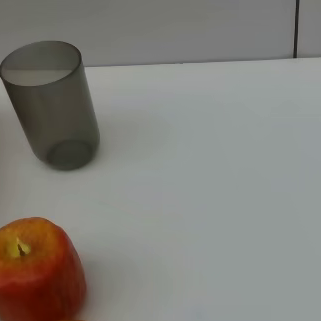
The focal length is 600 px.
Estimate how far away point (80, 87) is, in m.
0.50
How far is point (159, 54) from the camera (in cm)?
65.2
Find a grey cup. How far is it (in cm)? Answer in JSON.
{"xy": [49, 103], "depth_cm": 49.2}
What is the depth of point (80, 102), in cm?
51.2
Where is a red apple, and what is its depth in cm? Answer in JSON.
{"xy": [30, 273], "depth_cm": 39.6}
